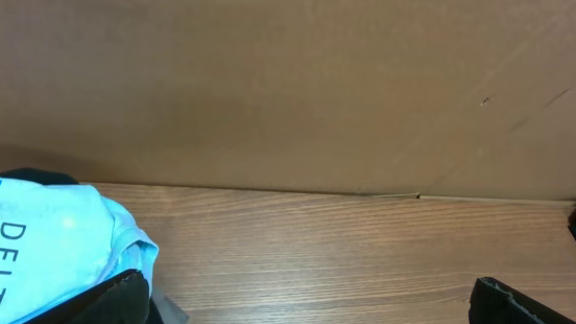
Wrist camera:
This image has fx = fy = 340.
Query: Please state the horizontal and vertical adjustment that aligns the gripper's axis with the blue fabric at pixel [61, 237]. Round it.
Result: left 20cm; down 10cm
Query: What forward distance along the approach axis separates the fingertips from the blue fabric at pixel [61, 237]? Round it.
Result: ~15cm
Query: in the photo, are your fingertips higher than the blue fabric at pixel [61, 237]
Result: no
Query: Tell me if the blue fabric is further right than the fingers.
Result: no
